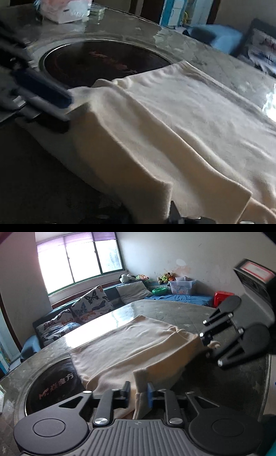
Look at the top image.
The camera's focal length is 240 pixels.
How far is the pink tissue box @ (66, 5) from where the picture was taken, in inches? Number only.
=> 21
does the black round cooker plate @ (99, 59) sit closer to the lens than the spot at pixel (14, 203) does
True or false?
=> false
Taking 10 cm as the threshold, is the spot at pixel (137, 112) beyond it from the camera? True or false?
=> true
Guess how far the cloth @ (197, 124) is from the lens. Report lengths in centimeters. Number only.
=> 28
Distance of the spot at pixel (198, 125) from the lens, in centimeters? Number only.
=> 28
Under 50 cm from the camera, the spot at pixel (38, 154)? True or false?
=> true
